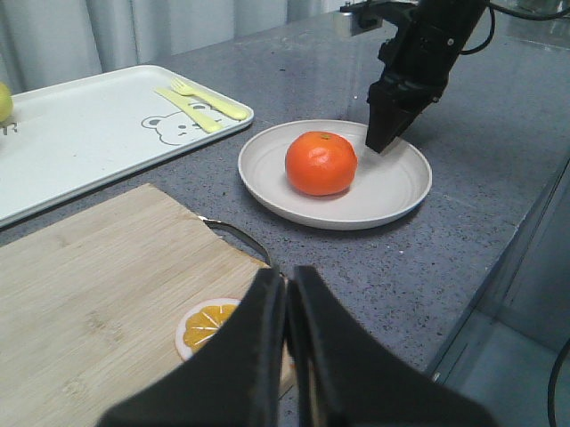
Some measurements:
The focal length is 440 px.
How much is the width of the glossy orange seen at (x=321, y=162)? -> approximately 0.072 metres
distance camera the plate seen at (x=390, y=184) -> approximately 0.467 metres
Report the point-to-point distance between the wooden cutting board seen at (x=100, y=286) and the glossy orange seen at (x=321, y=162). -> approximately 0.218 metres
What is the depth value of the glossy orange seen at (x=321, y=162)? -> approximately 0.415 metres
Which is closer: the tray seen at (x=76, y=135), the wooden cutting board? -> the wooden cutting board
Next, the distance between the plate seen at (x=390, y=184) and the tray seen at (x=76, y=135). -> approximately 0.375 metres
